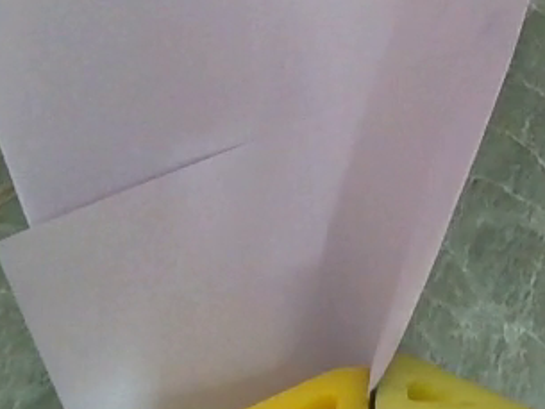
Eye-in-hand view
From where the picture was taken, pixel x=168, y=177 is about 10.0 cm away.
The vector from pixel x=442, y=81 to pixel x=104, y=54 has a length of 5.2 cm.
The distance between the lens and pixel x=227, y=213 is 10.0 cm.
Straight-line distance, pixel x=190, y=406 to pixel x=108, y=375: 1.1 cm.
